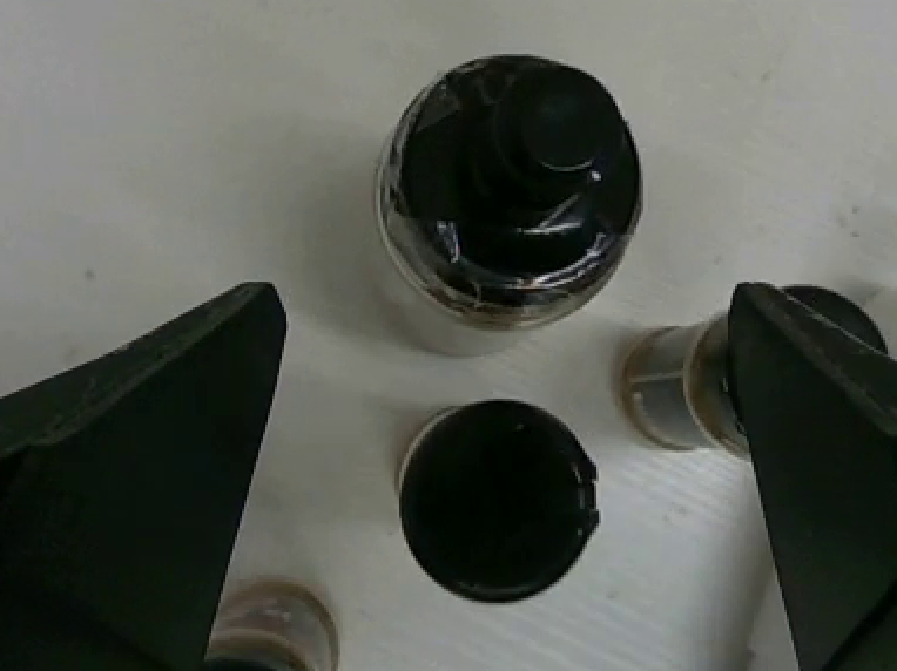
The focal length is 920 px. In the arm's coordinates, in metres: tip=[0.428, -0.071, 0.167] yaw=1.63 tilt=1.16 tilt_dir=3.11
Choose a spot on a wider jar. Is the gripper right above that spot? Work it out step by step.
Wider jar: pixel (513, 181)
Spot straight below the gripper: (419, 380)
Gap right in the picture ≈ 0.006 m
Gap up in the picture ≈ 0.028 m
Picture right, in the arm's axes = (cos(yaw), sin(yaw)) = (cos(1.63), sin(1.63)) = (-0.059, 0.998)
Picture up, in the arm's axes = (-sin(yaw), cos(yaw)) = (-0.998, -0.059)
Move = gap right × picture right + gap up × picture up = 0.006 × (-0.059, 0.998) + 0.028 × (-0.998, -0.059) = (-0.028, 0.004) m
Goal = tip + move = (0.428, -0.071) + (-0.028, 0.004) = (0.400, -0.067) m
Distance to move = √((-0.028)² + 0.004²) = 0.028 m
Lined up (within 0.02 m)? 0.028 ≥ 0.02, so no
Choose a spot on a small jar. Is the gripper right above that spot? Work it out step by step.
Small jar: pixel (498, 500)
Spot straight below the gripper: (419, 380)
Gap right in the picture ≈ 0.008 m
Gap up in the picture ≈ -0.033 m
Picture right, in the arm's axes = (cos(yaw), sin(yaw)) = (cos(1.63), sin(1.63)) = (-0.059, 0.998)
Picture up, in the arm's axes = (-sin(yaw), cos(yaw)) = (-0.998, -0.059)
Move = gap right × picture right + gap up × picture up = 0.008 × (-0.059, 0.998) + (-0.033) × (-0.998, -0.059) = (0.032, 0.010) m
Goal = tip + move = (0.428, -0.071) + (0.032, 0.010) = (0.460, -0.061) m
Distance to move = √(0.032² + 0.010²) = 0.034 m
Lined up (within 0.02 m)? 0.034 ≥ 0.02, so no
